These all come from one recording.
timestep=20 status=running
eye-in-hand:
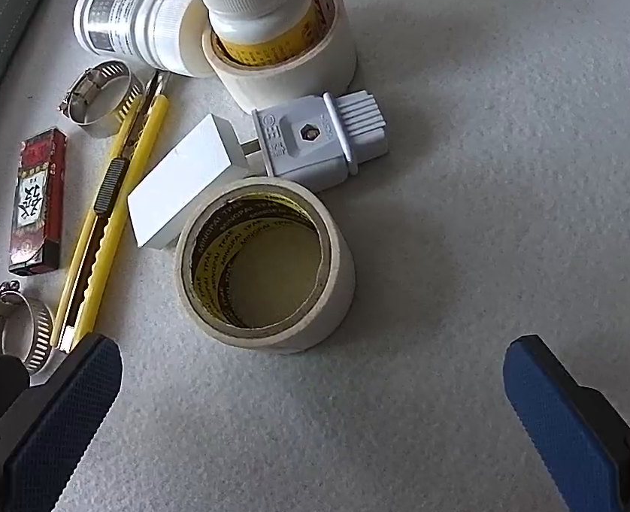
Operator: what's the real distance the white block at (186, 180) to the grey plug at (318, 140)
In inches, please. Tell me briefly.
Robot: Around 1.8 inches, point to point.
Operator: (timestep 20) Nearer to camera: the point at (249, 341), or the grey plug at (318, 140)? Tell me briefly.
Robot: Looks like the point at (249, 341).
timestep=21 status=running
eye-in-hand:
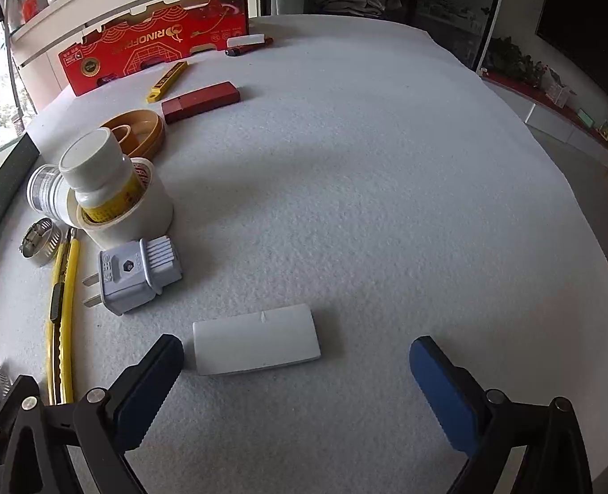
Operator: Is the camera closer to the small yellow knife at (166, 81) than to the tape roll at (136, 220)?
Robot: No
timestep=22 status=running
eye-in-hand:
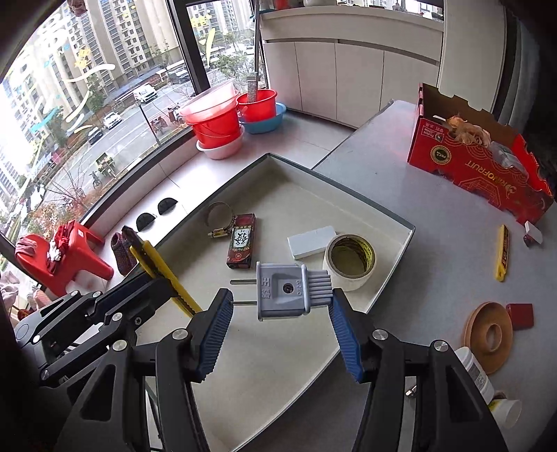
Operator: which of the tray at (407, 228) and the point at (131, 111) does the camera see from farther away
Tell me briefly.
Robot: The point at (131, 111) sits farther back.
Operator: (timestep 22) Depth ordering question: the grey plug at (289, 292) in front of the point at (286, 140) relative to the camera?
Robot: Yes
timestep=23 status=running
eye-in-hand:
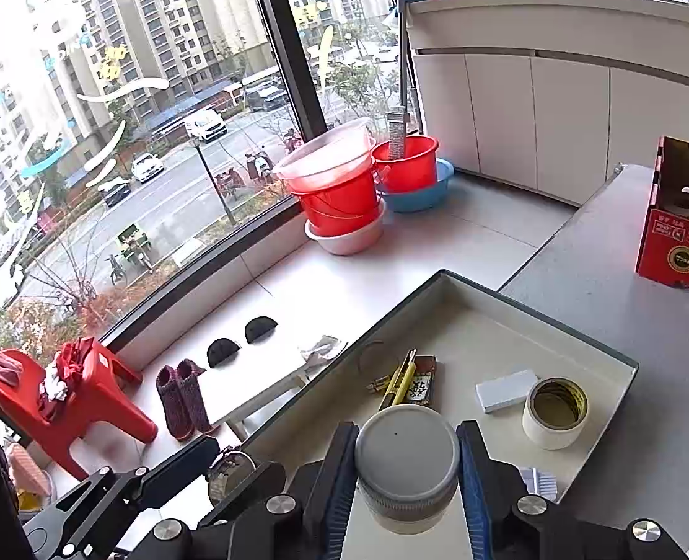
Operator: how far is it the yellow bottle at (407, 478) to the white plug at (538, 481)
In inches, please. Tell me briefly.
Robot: Somewhere around 6.5 inches.
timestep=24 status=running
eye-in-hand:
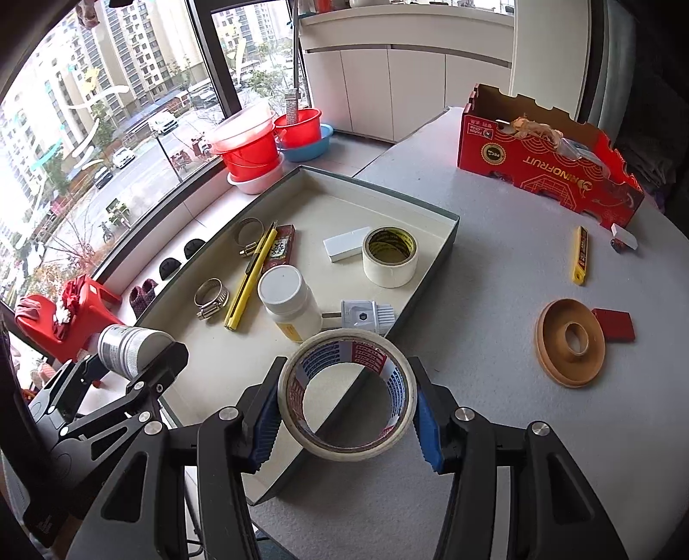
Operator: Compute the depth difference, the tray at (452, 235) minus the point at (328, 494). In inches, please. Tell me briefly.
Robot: It's 2.9 inches deeper.
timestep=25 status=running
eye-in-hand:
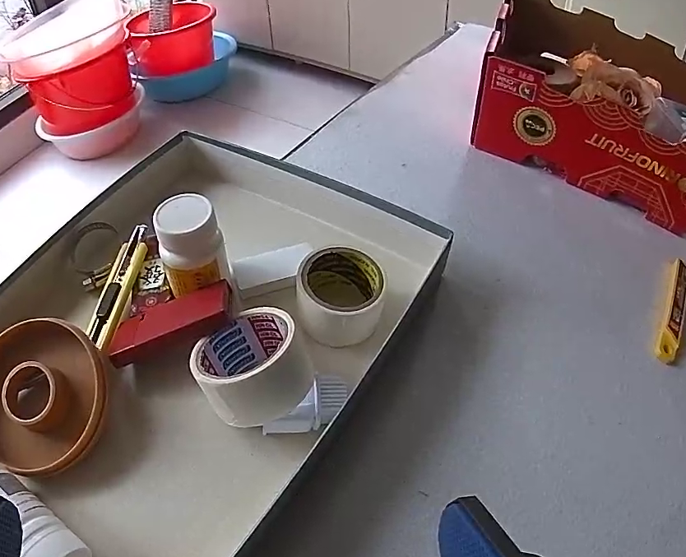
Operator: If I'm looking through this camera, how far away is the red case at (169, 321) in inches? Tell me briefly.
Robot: Somewhere near 9.5 inches.
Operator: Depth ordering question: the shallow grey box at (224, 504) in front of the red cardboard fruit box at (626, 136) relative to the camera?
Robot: Yes
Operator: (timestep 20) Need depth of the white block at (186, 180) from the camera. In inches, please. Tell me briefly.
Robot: 5.9 inches, roughly.
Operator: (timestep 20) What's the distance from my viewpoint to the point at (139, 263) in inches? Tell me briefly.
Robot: The depth is 6.7 inches.
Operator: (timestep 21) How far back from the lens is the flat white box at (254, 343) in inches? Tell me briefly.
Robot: About 4.2 inches from the camera.
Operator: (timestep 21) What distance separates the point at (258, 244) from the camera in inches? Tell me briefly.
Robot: It's about 5.4 inches away.
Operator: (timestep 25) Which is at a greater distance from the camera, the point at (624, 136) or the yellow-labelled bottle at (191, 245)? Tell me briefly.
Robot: The point at (624, 136), by depth.
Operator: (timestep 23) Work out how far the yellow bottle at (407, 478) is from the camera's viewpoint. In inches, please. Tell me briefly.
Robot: Roughly 3.8 inches.
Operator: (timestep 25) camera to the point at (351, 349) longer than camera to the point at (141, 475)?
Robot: Yes
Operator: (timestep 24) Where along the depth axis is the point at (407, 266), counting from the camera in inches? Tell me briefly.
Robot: The depth is 8.2 inches.
